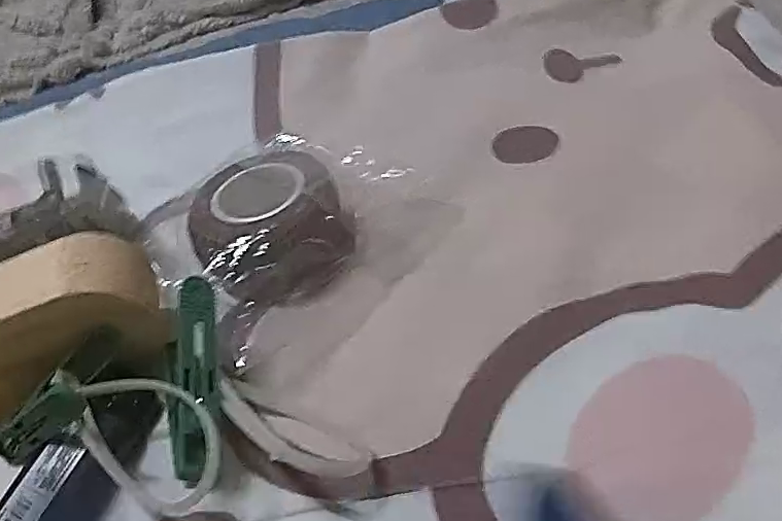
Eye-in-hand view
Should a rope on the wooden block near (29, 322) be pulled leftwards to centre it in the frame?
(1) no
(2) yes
1
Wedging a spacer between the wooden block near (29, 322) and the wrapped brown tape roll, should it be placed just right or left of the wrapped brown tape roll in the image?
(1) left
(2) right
1
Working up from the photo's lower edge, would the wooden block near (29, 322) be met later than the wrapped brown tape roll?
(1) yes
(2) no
2
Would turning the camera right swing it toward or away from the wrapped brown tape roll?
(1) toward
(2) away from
2
